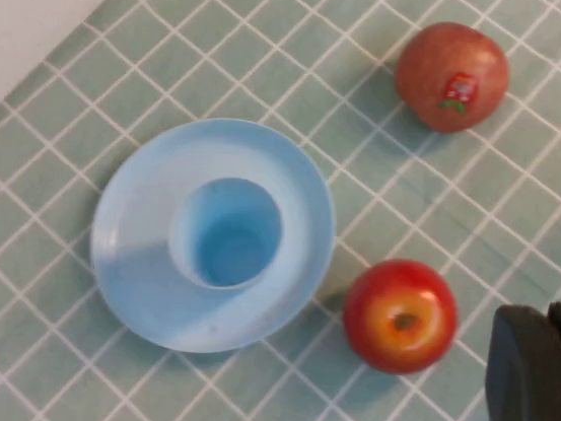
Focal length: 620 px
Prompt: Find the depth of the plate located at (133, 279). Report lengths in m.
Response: 0.483 m.

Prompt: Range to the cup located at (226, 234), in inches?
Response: 18.6 in.

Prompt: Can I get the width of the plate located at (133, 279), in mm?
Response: 192 mm.

